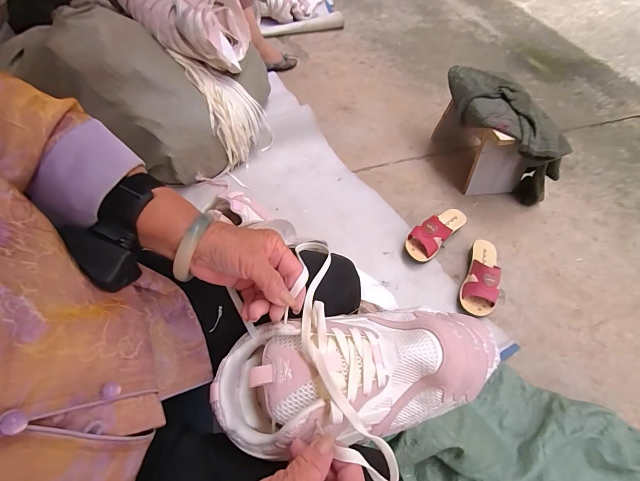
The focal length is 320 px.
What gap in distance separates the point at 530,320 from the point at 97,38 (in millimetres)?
1275

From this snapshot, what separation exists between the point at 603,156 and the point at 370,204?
887mm

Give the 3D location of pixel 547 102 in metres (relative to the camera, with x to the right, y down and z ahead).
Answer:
(0.969, -0.587, 1.377)

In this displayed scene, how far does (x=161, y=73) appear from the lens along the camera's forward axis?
2.919 feet

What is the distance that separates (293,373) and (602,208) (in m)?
1.176

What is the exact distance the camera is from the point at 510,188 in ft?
3.262

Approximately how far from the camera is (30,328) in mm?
178

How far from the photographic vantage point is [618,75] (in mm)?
1485

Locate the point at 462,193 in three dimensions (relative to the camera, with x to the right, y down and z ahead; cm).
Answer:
(45.2, -14.9, 102.7)

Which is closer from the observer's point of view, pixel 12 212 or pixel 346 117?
pixel 12 212

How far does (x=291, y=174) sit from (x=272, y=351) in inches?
32.64

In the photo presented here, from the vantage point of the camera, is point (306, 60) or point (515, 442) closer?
point (515, 442)

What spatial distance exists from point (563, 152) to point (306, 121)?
30.55 inches

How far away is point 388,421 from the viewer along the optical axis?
311 millimetres

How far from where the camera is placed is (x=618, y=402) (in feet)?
2.268

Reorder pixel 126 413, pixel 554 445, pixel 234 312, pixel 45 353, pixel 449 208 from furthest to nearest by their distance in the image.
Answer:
pixel 449 208, pixel 554 445, pixel 234 312, pixel 126 413, pixel 45 353

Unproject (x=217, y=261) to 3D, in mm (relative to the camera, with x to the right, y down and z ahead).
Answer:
(-89, 18, 282)

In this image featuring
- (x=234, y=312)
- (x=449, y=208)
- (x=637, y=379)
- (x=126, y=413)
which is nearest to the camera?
(x=126, y=413)

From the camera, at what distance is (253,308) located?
299 millimetres

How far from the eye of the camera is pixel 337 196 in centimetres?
101.1

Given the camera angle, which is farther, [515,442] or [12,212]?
[515,442]

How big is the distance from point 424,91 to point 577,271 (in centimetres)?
90.3

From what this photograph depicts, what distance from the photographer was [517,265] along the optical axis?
0.881m
